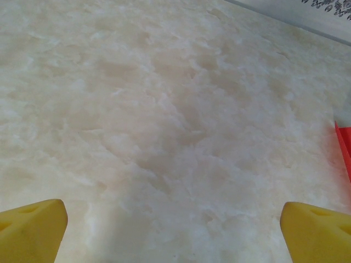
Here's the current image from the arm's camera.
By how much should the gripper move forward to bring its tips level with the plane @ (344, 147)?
21.9 cm.

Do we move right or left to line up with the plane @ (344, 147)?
Right.

